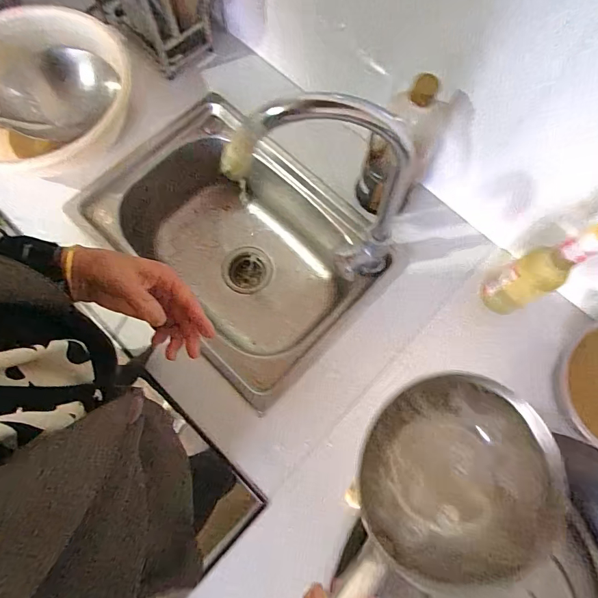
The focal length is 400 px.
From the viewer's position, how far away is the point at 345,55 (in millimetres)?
1013

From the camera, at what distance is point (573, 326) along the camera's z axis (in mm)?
627

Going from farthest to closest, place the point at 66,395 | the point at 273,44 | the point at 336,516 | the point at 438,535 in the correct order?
the point at 273,44 → the point at 336,516 → the point at 438,535 → the point at 66,395

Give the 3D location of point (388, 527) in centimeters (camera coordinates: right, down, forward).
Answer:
(9.6, 24.3, 42.4)

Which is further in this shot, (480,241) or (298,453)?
(480,241)

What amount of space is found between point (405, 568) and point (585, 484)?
448 mm

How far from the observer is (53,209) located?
73.2 centimetres

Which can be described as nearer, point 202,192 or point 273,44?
point 202,192

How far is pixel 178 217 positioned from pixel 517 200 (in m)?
0.68

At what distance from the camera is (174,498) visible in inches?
20.71

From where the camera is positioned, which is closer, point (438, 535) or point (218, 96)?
point (438, 535)

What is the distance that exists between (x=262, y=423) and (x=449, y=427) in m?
0.29

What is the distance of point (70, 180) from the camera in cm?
74.1

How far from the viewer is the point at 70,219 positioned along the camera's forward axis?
74.3 centimetres

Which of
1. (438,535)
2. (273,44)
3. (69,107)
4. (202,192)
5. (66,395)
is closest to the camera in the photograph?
(66,395)

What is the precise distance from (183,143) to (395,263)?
491 mm

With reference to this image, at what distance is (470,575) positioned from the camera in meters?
0.41

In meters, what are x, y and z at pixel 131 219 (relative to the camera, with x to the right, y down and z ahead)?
(-0.377, -0.179, 0.899)

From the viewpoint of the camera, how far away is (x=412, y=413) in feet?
1.51

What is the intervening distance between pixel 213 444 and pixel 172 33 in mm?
742

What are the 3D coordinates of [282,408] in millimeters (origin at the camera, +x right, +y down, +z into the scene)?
(-27, 175, 635)

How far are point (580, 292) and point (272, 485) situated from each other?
0.58 meters

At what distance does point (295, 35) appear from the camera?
3.339ft
